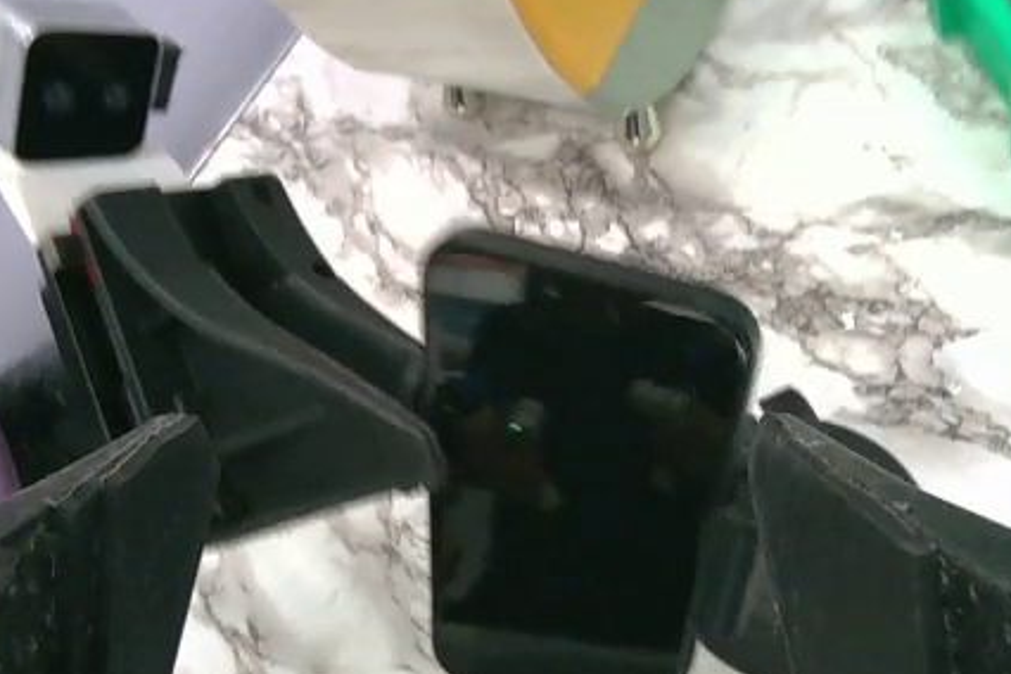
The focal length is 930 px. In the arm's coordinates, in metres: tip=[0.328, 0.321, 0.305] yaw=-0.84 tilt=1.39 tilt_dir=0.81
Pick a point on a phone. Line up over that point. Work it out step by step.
Phone: pixel (577, 480)
Spot straight below the gripper: (611, 536)
Error right in the image ≈ -0.004 m
Error up in the image ≈ 0.010 m
Image right, in the arm's axes = (cos(yaw), sin(yaw)) = (cos(-0.84), sin(-0.84)) = (0.667, -0.745)
Image up, in the arm's axes = (-sin(yaw), cos(yaw)) = (0.745, 0.667)
Move = error right × image right + error up × image up = -0.004 × (0.667, -0.745) + 0.010 × (0.745, 0.667) = (0.005, 0.010) m
Target = tip + move = (0.328, 0.321) + (0.005, 0.010) = (0.333, 0.331) m
Distance to move = √(0.005² + 0.010²) = 0.011 m
Lined up to begin with (within 0.02 m)? 0.011 < 0.02, so yes
